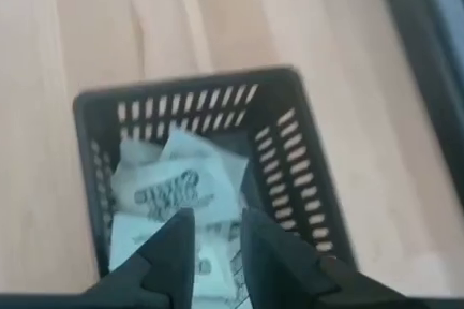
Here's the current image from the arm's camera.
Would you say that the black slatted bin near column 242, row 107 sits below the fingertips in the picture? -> No.
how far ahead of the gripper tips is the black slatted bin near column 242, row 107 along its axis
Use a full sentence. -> In the gripper's forward direction, the gap from the tips to the black slatted bin near column 242, row 107 measures 0.103m.
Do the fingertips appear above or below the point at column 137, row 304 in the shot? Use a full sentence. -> In the shot, the fingertips are above the point at column 137, row 304.
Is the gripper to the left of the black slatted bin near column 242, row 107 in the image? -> yes
